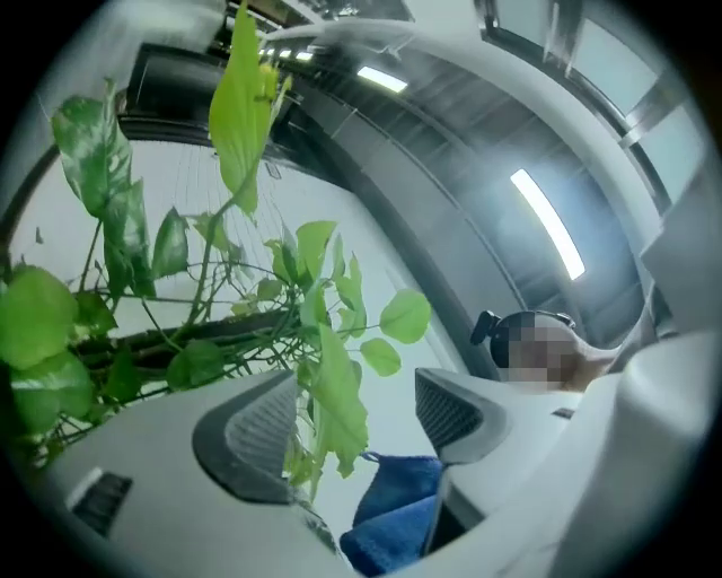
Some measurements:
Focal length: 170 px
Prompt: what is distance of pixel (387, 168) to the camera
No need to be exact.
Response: Around 7 feet

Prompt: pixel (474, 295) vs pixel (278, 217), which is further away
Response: Pixel (474, 295)

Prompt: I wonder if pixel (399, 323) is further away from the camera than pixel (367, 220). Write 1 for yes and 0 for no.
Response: 0

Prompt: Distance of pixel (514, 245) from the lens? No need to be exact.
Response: Around 5 feet

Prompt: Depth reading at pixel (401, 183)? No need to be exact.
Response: Around 7 feet

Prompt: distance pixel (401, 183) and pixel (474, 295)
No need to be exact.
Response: Around 5 feet

